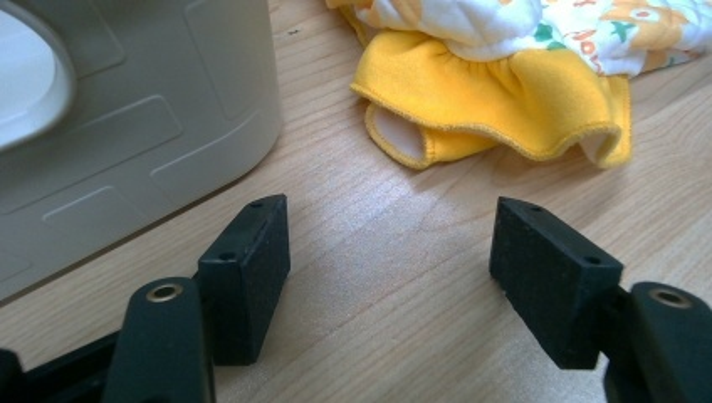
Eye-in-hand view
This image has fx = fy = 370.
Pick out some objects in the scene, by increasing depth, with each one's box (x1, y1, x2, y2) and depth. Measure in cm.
1. gray plastic container: [0, 0, 282, 299], 8.2 cm
2. yellow floral cloth: [327, 0, 712, 168], 12.0 cm

